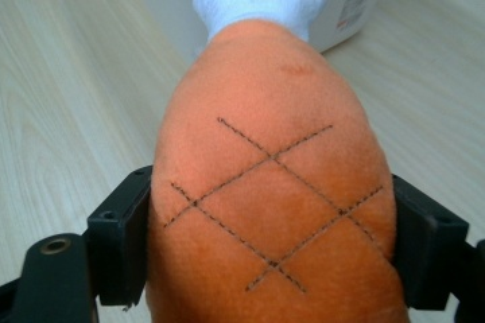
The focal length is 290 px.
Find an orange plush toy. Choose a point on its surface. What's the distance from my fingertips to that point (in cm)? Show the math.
Where the fingertips would meet: pixel (254, 178), depth ≈ 11.2 cm
Orange plush toy: pixel (272, 218), depth ≈ 6.5 cm
Ahead = object depth − fingertip depth = 6.5 − 11.2 = -4.7 cm
Right of the fingertips ≈ 0.0 cm
Down from the fingertips ≈ 0.6 cm
Total distance = √(ahead² + right² + down²) = √((-4.7)² + 0.0² + 0.6²) = 4.7 cm
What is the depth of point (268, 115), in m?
0.07
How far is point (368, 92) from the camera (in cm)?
24.1
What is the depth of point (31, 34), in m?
0.29
